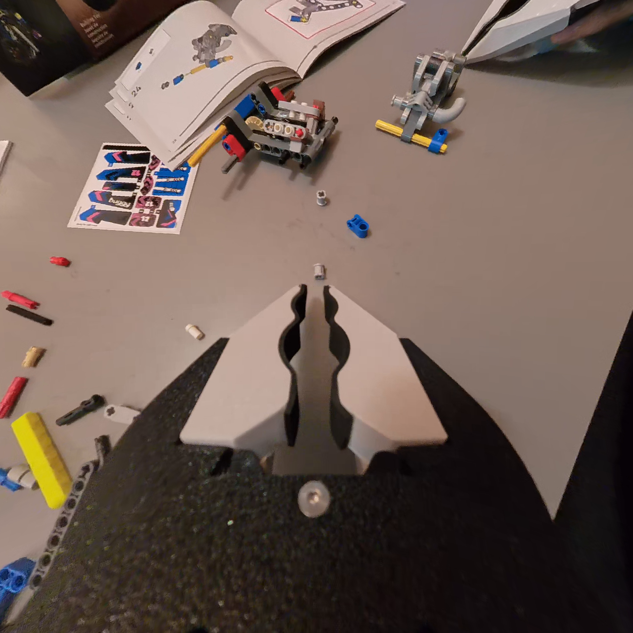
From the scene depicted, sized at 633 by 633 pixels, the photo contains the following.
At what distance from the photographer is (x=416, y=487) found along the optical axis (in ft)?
0.170

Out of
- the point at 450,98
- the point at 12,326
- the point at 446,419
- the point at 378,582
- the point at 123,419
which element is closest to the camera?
the point at 378,582

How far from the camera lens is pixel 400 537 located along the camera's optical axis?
0.045 meters

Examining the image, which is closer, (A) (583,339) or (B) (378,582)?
(B) (378,582)

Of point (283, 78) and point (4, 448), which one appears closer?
point (4, 448)

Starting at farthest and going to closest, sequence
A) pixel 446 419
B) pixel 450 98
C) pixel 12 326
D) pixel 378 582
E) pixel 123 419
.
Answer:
pixel 450 98, pixel 12 326, pixel 123 419, pixel 446 419, pixel 378 582

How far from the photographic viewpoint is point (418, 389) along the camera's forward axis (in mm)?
77

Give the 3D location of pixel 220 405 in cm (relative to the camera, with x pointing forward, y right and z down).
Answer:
(7.2, -2.6, 2.4)

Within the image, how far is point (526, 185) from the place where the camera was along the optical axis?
18.4 centimetres

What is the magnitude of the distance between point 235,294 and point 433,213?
0.144 meters

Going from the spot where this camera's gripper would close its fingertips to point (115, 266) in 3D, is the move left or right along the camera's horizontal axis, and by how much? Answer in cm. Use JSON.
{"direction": "left", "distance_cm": 13.7}

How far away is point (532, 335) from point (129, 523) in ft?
0.635

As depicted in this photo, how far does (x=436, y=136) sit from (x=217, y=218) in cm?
16.8

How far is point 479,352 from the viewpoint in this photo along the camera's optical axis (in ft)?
0.502

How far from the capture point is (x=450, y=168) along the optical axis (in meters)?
0.191

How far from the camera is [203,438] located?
6.4 centimetres

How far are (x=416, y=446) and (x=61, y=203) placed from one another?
0.280 metres

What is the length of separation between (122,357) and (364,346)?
6.03 inches

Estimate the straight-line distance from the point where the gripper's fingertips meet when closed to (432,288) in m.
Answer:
0.074

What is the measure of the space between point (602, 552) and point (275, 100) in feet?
1.086

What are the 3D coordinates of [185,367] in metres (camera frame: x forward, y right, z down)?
(0.159, -0.079, 0.031)

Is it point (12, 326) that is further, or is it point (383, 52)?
point (383, 52)

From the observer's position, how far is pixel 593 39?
0.725ft

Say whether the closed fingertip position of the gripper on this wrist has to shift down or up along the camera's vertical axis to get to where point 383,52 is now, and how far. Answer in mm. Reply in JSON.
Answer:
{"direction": "up", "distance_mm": 214}

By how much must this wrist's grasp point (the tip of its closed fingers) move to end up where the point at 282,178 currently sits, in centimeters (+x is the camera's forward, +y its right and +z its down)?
(4.4, -2.5, -8.7)

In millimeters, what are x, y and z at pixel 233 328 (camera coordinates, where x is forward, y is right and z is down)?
(165, -52, 7)

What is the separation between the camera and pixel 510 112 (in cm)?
20.4
